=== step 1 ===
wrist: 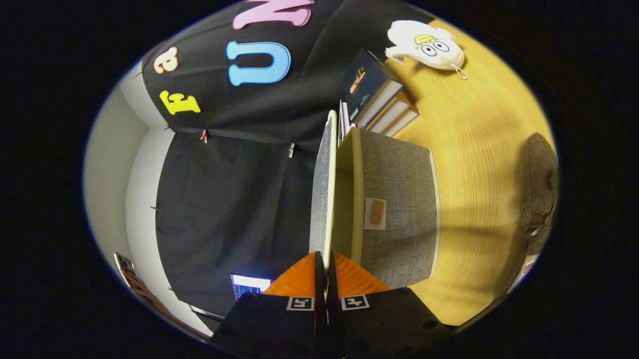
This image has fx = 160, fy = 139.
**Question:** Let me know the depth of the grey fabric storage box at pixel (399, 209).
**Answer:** Close to 0.190 meters.

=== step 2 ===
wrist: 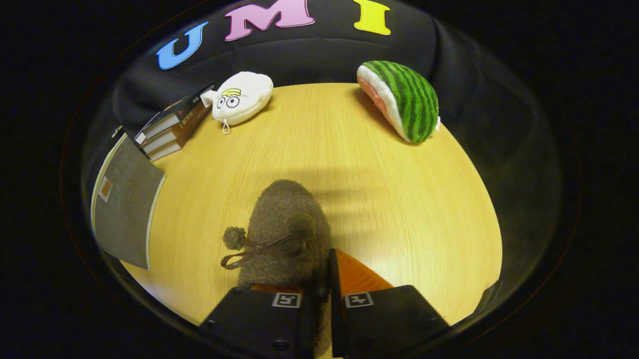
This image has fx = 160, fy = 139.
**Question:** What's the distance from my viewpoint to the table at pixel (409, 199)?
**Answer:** That's 0.207 meters.

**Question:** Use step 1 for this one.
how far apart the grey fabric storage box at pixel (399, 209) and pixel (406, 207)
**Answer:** The distance is about 0.013 meters.

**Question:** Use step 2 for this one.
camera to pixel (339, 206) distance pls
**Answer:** Estimated at 0.208 meters.

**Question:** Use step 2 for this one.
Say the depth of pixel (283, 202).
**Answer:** Estimated at 0.151 meters.

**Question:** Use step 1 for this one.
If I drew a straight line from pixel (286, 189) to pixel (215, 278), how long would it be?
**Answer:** 0.999 meters

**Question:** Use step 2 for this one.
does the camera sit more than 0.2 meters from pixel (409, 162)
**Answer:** yes

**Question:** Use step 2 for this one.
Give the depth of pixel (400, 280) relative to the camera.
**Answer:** Somewhere near 0.146 meters.

